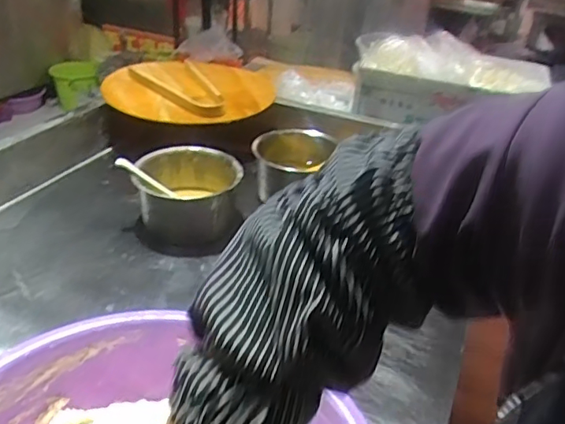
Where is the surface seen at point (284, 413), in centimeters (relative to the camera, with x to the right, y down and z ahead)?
(0.1, 11.5, 31.4)

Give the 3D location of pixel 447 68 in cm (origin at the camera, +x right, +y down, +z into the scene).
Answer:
(34.6, -30.2, 115.6)

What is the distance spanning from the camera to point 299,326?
290 mm

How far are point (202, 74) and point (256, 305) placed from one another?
0.99m

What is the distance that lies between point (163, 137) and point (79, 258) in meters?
0.36

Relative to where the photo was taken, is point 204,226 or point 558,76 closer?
point 204,226

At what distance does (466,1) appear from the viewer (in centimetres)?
247.4

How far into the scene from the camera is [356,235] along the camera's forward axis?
11.97 inches

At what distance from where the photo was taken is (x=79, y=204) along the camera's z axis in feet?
3.14

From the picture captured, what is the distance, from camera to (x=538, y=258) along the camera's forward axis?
0.840 ft

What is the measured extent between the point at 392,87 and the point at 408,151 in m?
0.79

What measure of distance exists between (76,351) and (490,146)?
1.391 feet

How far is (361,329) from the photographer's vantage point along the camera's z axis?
306 mm

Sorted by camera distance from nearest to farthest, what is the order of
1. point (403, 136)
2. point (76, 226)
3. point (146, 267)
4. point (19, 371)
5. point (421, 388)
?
point (403, 136) < point (19, 371) < point (421, 388) < point (146, 267) < point (76, 226)

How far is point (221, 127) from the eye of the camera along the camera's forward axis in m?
1.10

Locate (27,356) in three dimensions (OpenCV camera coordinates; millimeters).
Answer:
(-228, 129, 489)

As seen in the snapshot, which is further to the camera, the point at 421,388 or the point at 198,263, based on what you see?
the point at 198,263

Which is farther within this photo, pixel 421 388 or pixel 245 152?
pixel 245 152

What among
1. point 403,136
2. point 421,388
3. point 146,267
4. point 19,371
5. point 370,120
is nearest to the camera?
point 403,136

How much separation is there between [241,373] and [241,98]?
903mm

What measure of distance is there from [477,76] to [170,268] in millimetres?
731

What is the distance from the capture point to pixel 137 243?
0.87 m

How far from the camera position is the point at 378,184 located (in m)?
0.30
